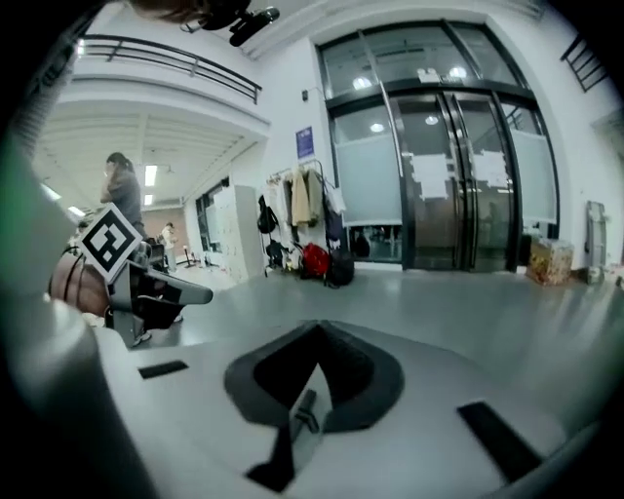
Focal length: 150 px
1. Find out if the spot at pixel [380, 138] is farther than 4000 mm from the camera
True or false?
false
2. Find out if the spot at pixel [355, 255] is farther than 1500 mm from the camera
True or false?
true
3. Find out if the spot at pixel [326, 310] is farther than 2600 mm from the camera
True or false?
false
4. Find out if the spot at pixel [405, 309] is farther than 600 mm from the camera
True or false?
true
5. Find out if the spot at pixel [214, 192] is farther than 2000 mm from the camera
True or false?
true
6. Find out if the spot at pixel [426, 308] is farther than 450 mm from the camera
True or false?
true
